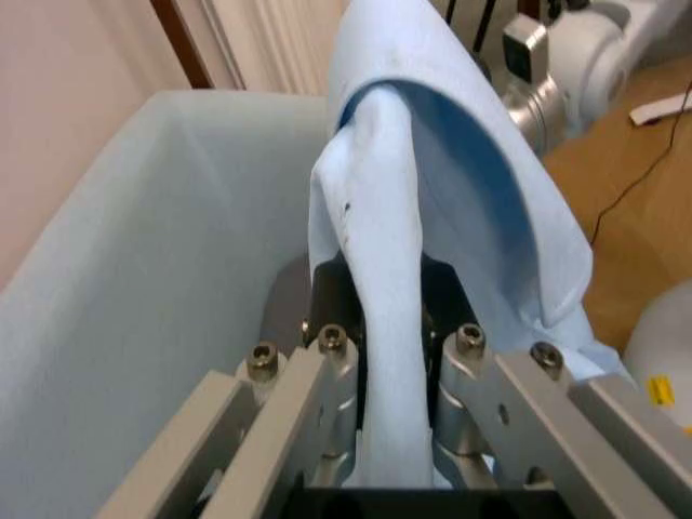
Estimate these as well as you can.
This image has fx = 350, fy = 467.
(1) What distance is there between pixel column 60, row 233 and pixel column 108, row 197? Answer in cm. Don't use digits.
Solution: Eight centimetres.
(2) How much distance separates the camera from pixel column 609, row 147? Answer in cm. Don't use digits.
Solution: One hundred twenty-four centimetres.
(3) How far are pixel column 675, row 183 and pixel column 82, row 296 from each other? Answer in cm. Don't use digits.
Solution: One hundred fifty-five centimetres.
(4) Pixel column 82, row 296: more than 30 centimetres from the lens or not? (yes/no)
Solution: Yes.
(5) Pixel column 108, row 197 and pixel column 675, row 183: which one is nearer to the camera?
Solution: Pixel column 108, row 197.
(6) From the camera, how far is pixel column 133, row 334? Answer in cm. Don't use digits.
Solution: Fifty centimetres.
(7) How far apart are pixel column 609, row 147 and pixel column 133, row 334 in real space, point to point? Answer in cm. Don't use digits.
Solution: One hundred fifty-one centimetres.
